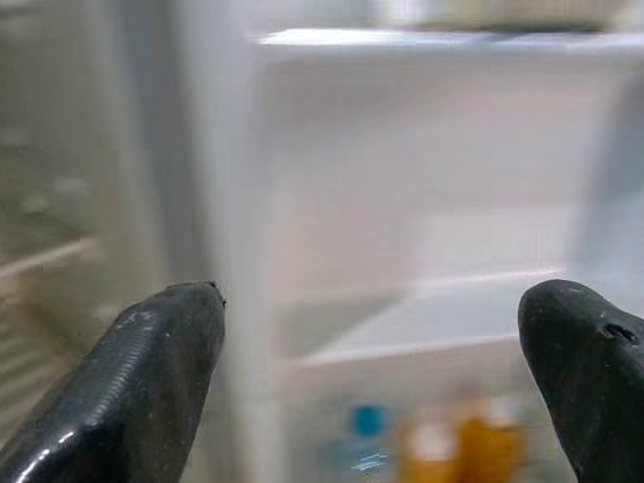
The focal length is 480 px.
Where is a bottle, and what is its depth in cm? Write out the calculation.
Position in the image: (366, 457)
Endpoints: (337, 463), (393, 466)
Apparent size = sqrt((393 - 337)**2 + (466 - 463)**2) = 56 px
Actual size ~ 5.3 cm
Distance from the camera = focal length * actual size / apparent size = 480 * 5.3 / 56 = 45.4 cm
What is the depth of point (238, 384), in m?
0.395
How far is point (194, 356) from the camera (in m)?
0.082
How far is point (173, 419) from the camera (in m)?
0.075
